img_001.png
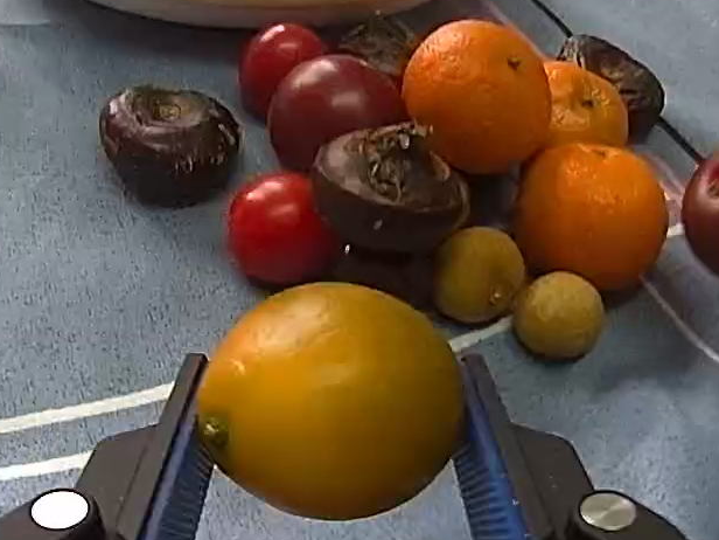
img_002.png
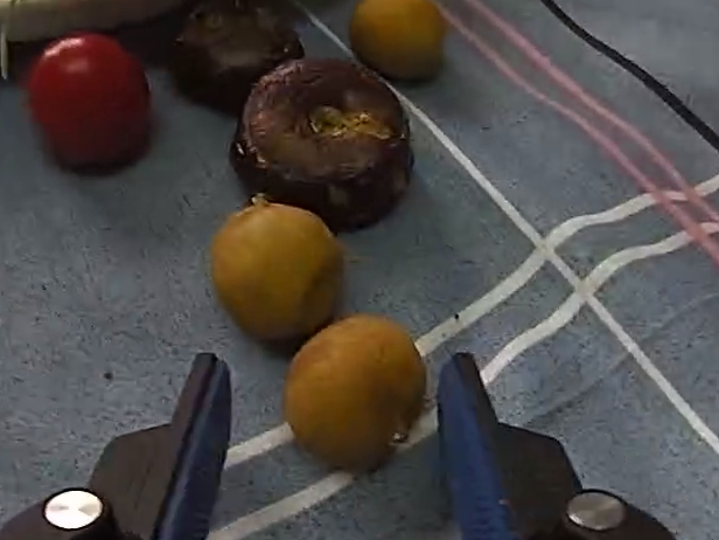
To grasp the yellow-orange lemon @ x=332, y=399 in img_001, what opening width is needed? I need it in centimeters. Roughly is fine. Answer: 4 cm
